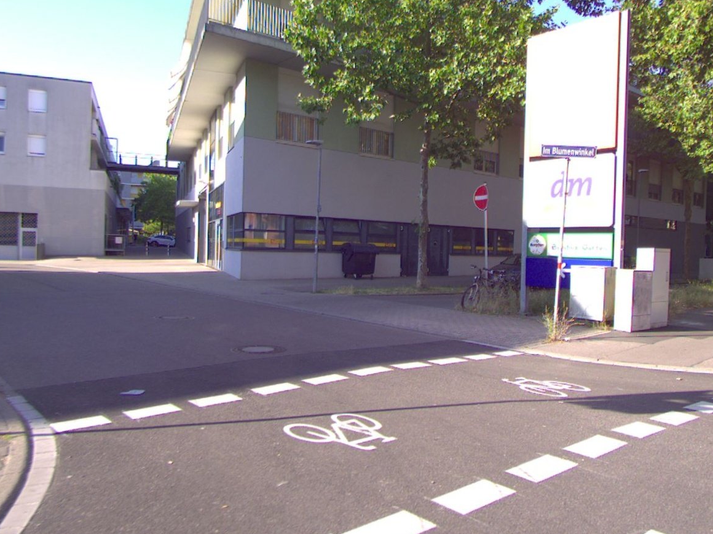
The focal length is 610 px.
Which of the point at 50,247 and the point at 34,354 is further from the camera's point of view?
the point at 50,247

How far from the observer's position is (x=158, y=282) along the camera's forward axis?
827 inches

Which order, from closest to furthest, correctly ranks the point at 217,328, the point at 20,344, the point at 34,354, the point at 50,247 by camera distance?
the point at 34,354 → the point at 20,344 → the point at 217,328 → the point at 50,247

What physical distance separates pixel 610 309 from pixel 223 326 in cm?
731

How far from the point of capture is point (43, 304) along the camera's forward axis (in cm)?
1340

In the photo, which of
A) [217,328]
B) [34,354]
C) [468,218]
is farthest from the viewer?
[468,218]

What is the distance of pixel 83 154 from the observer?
41881 millimetres

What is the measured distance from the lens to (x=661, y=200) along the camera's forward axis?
143ft

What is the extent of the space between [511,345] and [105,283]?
14.7 metres

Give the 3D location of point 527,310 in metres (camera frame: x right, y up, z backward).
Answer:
(3.78, -0.93, -13.56)

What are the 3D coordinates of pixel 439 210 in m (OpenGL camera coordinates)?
(3.94, 2.60, -29.08)

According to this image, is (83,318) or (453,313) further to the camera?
(453,313)

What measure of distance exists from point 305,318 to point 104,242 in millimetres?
35074

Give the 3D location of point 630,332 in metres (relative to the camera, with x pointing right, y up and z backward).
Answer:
(4.78, -1.11, -10.71)

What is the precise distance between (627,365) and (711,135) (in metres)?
32.8

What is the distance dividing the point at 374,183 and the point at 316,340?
1778 cm

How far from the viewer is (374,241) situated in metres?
26.6

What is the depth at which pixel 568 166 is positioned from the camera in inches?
509

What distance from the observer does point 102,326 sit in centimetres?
1019

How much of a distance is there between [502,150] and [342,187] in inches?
430

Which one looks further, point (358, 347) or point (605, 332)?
point (605, 332)

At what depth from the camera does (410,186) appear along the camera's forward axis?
1095 inches

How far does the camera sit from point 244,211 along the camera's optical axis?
74.1 feet
